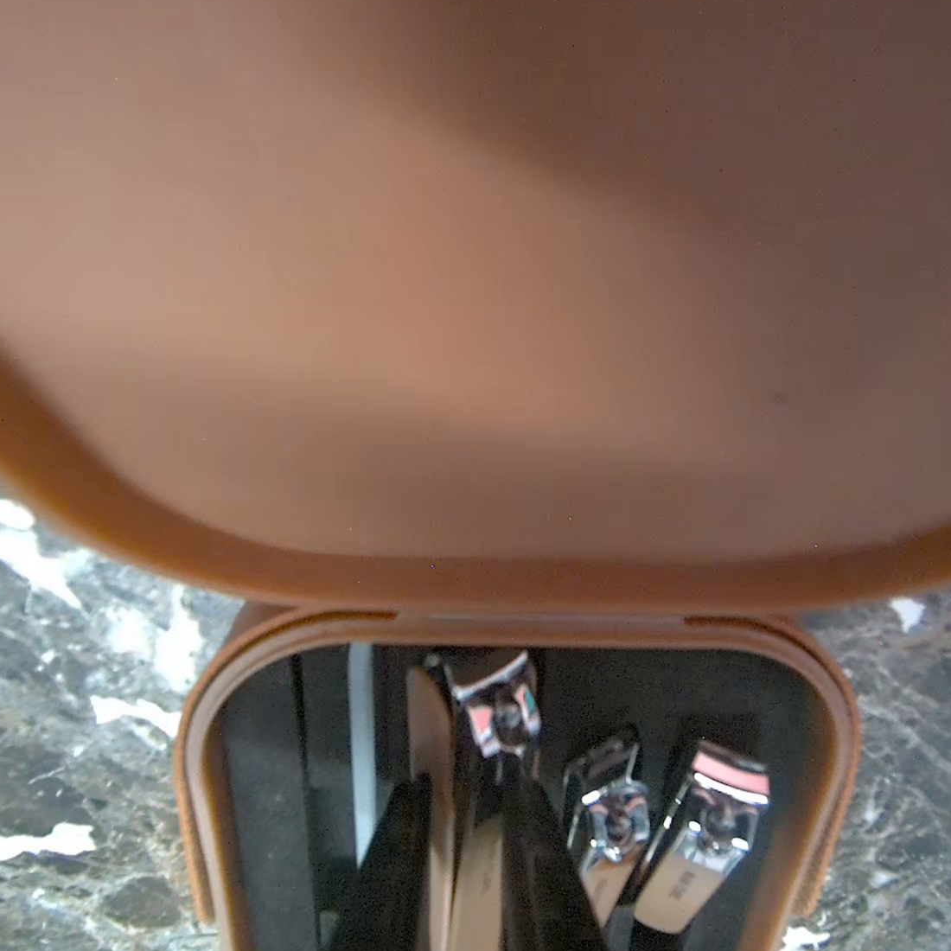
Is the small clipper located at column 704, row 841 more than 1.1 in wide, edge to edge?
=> No
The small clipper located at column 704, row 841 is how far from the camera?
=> The small clipper located at column 704, row 841 sits about 9.6 cm away.
